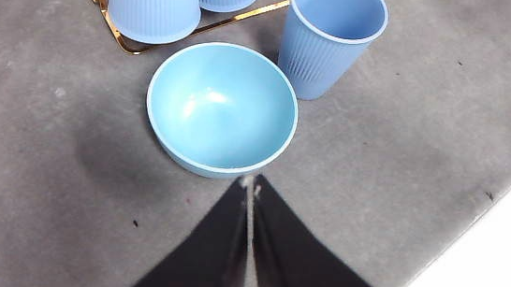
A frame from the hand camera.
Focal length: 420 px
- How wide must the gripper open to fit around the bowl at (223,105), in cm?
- 11.8 cm.
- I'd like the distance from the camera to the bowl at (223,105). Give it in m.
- 0.388 m.
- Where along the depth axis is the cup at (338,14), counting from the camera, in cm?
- 39.6 cm.
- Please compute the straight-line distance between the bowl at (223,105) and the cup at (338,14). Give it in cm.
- 13.6 cm.
